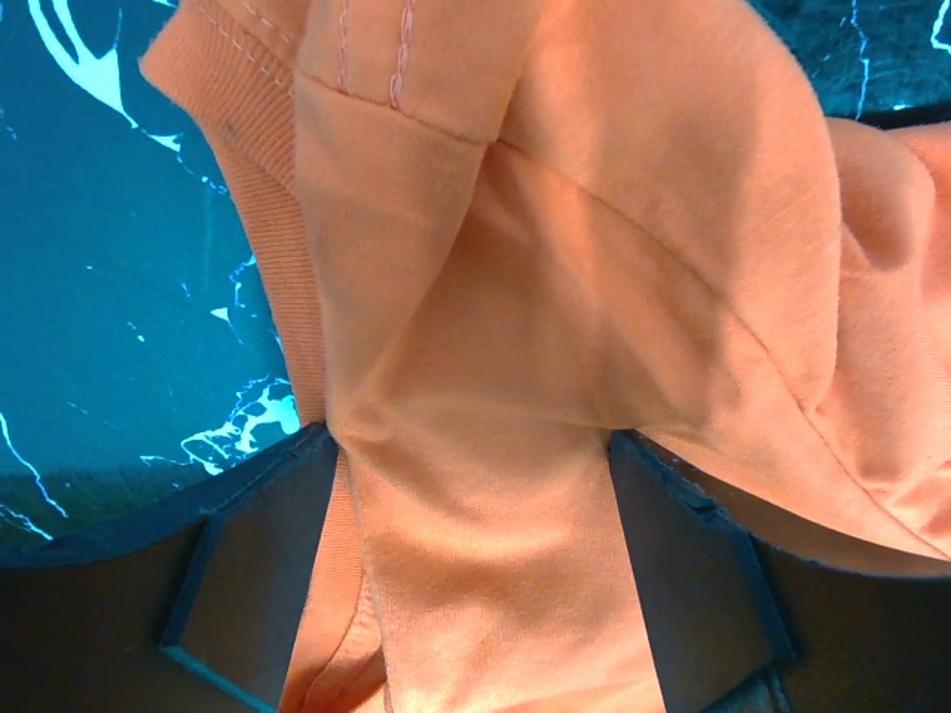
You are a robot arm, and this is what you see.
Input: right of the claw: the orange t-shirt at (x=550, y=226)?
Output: Yes
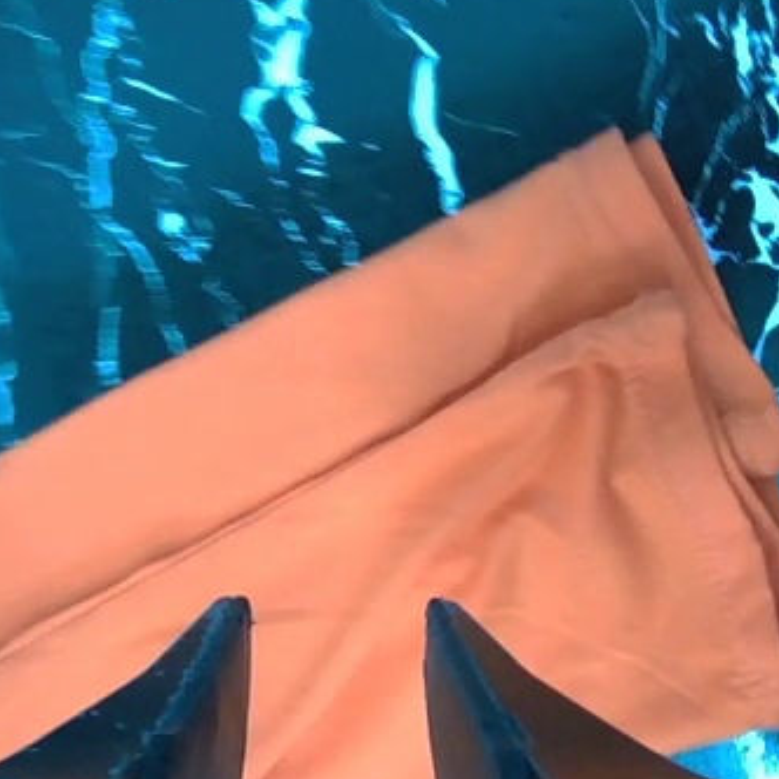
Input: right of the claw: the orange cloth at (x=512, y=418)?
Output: Yes
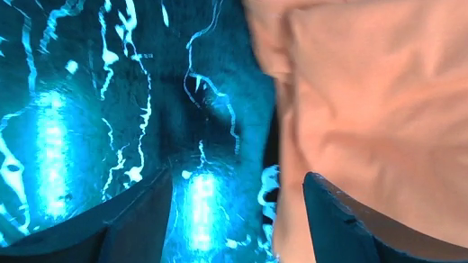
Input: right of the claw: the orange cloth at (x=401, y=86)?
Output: Yes
